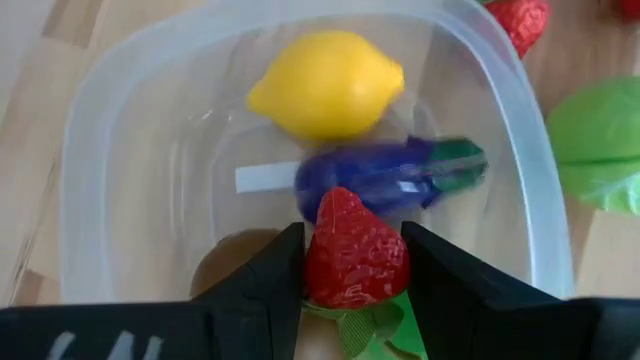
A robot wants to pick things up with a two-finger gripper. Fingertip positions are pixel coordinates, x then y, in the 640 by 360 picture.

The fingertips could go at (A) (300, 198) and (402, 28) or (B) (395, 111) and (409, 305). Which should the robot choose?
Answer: A

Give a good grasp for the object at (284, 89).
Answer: [[242, 137], [413, 62]]

